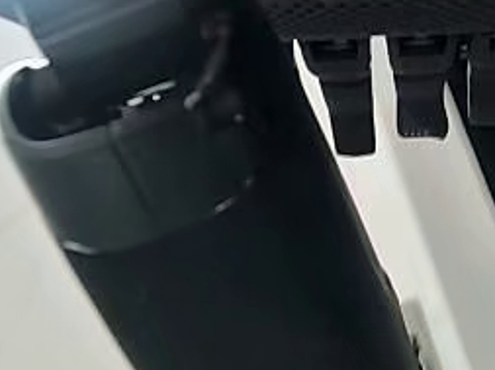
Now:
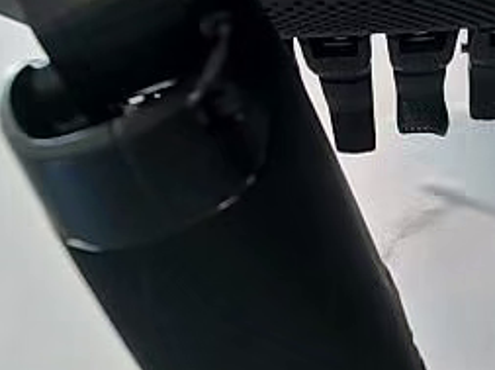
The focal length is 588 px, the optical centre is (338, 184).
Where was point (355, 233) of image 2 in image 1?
on the gripper
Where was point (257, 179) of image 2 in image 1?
on the gripper
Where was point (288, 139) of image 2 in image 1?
on the gripper
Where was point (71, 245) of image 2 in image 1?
on the gripper
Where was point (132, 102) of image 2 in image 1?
on the gripper
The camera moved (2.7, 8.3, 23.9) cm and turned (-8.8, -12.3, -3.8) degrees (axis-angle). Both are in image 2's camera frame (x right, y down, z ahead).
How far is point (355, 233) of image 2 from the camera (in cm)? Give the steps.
Match in image 1: it moves with the camera, so can't triangulate
Estimated depth ≈ 7.7 cm
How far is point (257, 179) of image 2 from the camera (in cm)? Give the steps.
Match in image 1: it moves with the camera, so can't triangulate
Estimated depth ≈ 6.6 cm
